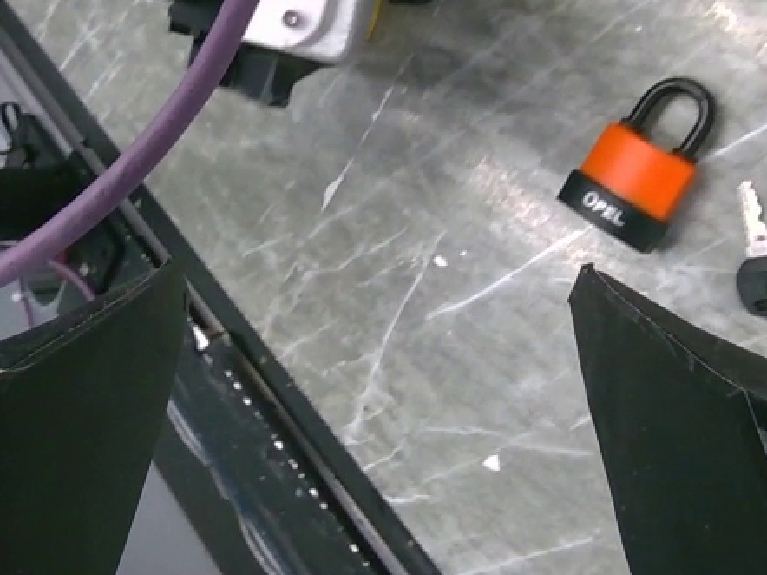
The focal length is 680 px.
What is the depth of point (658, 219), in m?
0.28
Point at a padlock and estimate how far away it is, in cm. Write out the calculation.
Location: (629, 186)
Edge pixels: (603, 228), (690, 80)
Apparent size = sqrt((690 - 603)^2 + (228 - 80)^2) = 172 px
Physical size: about 7.2 cm
Distance from the camera = focal length * physical size / apparent size = 680 * 7.2 / 172 = 28.5 cm
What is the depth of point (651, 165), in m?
0.28
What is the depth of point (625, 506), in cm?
11.5
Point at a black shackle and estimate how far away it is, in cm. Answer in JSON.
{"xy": [679, 85], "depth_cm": 28.7}
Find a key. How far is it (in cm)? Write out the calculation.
Location: (753, 277)
Edge pixels: (755, 315), (757, 195)
Apparent size = sqrt((757 - 755)^2 + (315 - 195)^2) = 120 px
Physical size: about 4.8 cm
Distance from the camera = focal length * physical size / apparent size = 680 * 4.8 / 120 = 27.2 cm
